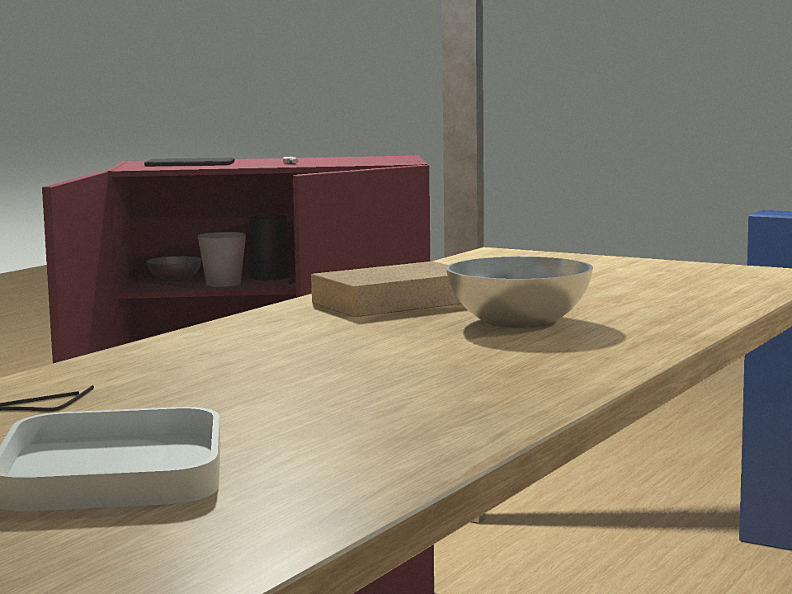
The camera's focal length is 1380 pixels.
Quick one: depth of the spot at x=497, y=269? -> Maybe 1.48 m.
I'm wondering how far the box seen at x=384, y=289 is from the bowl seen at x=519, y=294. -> roughly 0.18 m
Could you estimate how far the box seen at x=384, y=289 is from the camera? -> The camera is 1.47 m from the box seen at x=384, y=289.
